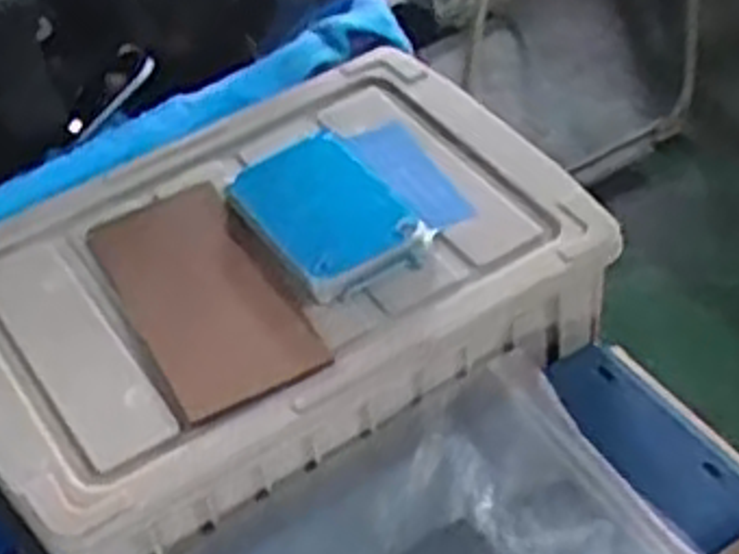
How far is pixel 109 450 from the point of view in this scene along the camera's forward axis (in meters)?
0.543

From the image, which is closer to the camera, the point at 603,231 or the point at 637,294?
the point at 603,231

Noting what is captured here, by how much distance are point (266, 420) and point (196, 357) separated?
0.053 m

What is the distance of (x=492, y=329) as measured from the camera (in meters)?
0.585

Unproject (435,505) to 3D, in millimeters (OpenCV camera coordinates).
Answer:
(29, 101, 555)

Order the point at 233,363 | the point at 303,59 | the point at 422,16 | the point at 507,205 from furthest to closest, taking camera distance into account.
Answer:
the point at 422,16, the point at 303,59, the point at 507,205, the point at 233,363

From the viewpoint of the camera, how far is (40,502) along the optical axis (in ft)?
1.707

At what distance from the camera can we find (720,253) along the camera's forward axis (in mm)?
1843

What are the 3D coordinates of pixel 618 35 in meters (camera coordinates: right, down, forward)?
(0.426, -0.413, 2.156)

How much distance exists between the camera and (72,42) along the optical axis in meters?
0.785

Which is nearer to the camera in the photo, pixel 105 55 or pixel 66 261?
pixel 66 261

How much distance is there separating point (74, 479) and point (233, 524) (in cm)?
7.6

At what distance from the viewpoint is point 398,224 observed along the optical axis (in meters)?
0.598

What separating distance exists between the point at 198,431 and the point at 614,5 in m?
1.763

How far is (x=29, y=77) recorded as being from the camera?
0.736 metres

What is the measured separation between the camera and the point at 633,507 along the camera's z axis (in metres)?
0.546

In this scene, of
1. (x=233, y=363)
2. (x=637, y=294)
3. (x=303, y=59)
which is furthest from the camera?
(x=637, y=294)

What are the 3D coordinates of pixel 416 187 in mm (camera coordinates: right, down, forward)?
(23, -45, 634)

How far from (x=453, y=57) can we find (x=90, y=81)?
150.3 cm

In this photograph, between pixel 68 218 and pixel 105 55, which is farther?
pixel 105 55

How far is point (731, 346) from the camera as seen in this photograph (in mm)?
1838

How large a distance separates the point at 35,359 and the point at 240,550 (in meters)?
0.130

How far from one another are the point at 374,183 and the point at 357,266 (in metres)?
0.057
